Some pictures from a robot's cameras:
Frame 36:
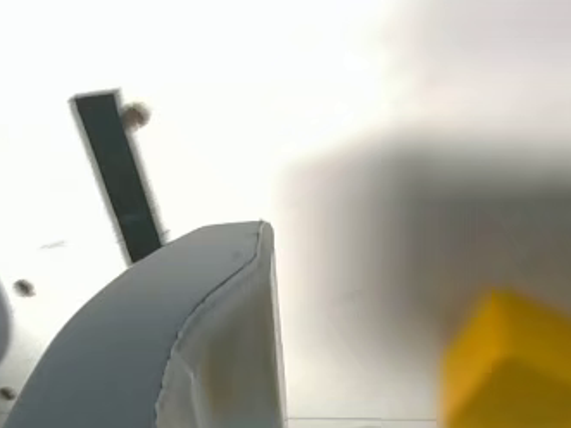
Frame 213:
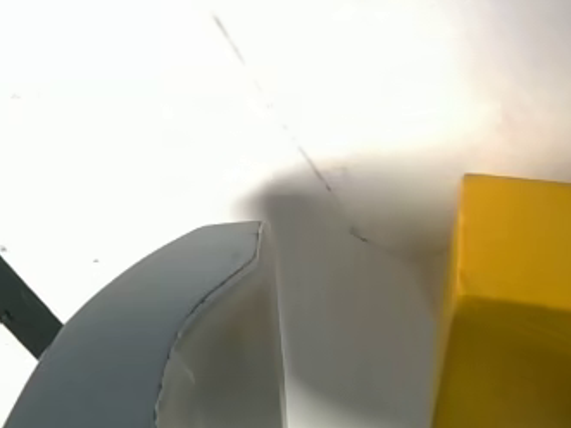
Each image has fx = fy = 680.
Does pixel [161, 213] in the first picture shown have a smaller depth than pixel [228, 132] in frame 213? nope
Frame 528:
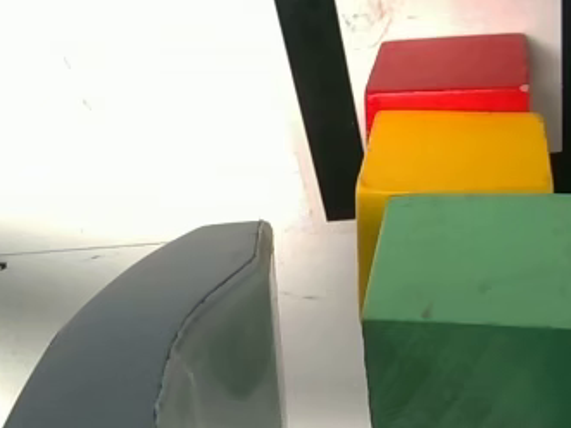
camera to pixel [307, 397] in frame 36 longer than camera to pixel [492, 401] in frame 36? yep
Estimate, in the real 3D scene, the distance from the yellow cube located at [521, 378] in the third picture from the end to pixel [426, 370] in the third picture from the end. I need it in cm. 6.0 centimeters
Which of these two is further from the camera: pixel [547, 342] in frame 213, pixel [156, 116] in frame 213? pixel [156, 116] in frame 213
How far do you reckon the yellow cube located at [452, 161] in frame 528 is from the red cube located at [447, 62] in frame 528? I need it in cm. 4.6 centimeters
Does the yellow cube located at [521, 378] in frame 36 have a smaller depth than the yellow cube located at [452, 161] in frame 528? nope
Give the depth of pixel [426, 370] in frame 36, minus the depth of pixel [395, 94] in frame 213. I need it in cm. 13.0 centimeters
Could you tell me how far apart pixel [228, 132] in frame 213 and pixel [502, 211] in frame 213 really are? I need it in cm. 5.8 centimeters
